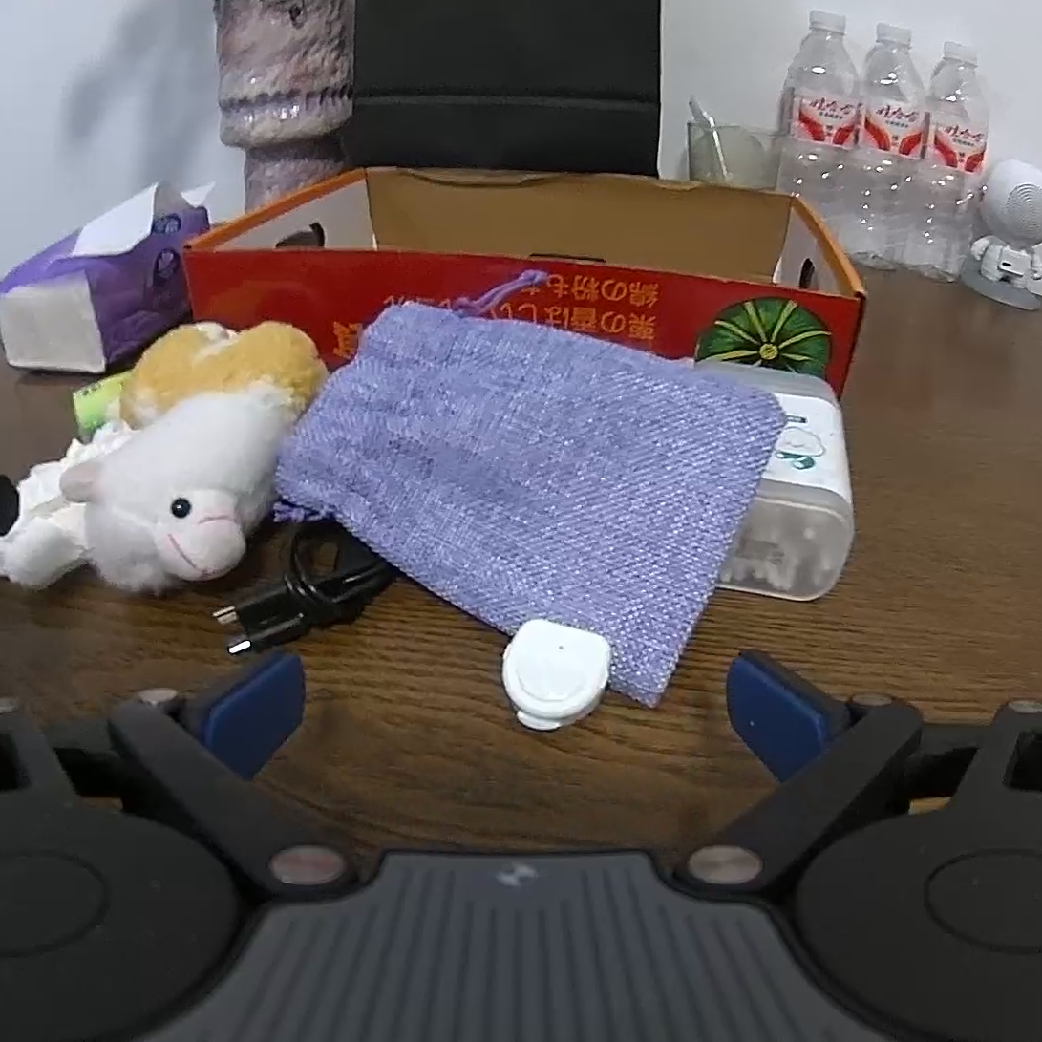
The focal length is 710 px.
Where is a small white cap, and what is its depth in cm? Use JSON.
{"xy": [552, 675], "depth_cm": 17.9}
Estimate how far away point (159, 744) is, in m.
0.074
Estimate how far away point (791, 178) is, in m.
0.531
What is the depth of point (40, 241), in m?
0.783
